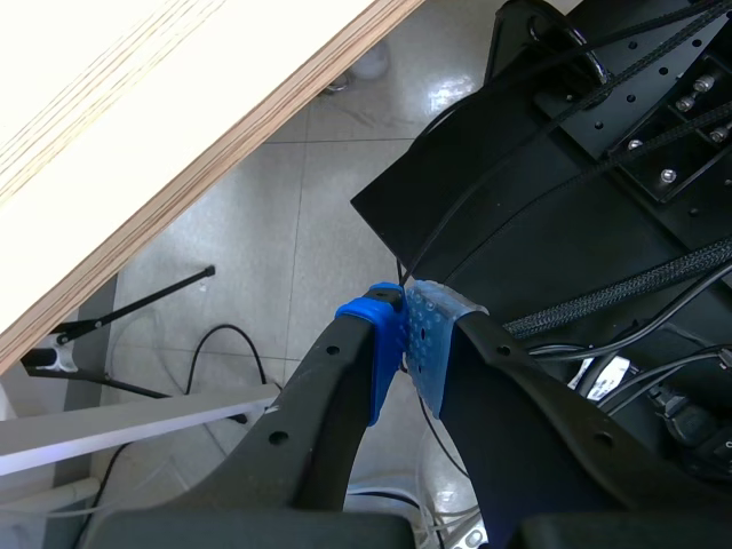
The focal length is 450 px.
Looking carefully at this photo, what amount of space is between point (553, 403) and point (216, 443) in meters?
0.957

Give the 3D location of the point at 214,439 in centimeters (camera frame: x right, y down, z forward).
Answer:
(-31.7, 31.8, 91.3)

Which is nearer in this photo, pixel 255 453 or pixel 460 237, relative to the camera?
pixel 255 453

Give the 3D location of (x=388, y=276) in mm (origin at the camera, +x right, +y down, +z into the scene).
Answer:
(35, -15, 857)

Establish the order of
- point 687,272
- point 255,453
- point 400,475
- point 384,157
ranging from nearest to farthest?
point 255,453 → point 687,272 → point 400,475 → point 384,157

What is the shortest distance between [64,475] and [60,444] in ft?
2.281

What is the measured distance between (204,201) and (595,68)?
32.92 inches

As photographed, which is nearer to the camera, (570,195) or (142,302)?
(570,195)

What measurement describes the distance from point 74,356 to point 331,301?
545 mm

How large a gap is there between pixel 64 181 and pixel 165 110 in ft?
0.141

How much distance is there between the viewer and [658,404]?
284mm

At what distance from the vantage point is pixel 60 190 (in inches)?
5.94

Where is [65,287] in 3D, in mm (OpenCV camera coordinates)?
(-102, 1, 149)

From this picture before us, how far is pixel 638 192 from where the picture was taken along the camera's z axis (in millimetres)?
316

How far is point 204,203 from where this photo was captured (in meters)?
0.972

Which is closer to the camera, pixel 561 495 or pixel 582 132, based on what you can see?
pixel 561 495

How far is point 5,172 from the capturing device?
15.7cm

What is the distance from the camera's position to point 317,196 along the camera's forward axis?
0.914m

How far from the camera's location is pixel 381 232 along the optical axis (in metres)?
0.365

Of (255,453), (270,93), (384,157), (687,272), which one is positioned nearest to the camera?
(255,453)

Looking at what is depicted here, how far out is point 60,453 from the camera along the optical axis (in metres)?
0.377

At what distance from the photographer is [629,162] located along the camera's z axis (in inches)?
12.43

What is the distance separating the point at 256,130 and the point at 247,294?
2.638 feet
